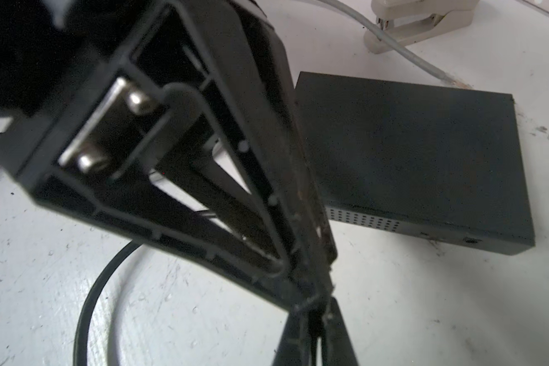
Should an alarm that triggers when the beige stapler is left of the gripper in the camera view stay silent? yes
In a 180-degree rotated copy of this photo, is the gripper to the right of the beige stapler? yes
